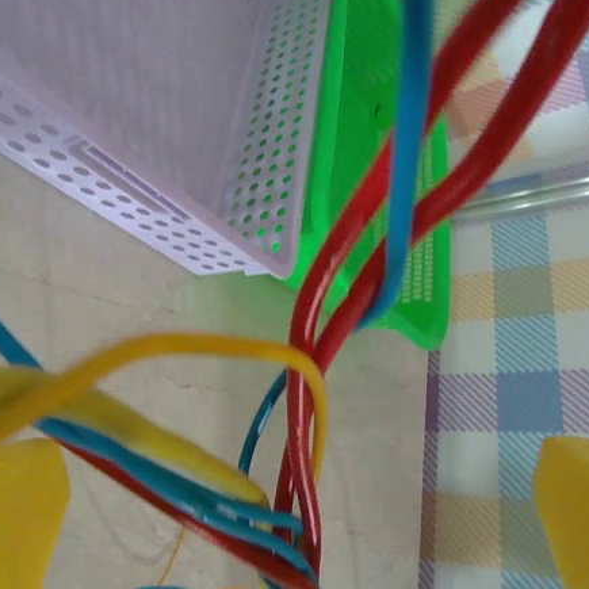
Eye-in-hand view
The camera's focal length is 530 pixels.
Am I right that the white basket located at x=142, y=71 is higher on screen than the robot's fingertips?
Yes.
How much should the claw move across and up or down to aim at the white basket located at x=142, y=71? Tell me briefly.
11.0 cm left and 3.1 cm up, then it's aligned.
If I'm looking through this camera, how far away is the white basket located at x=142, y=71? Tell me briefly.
Estimated at 38.2 cm.
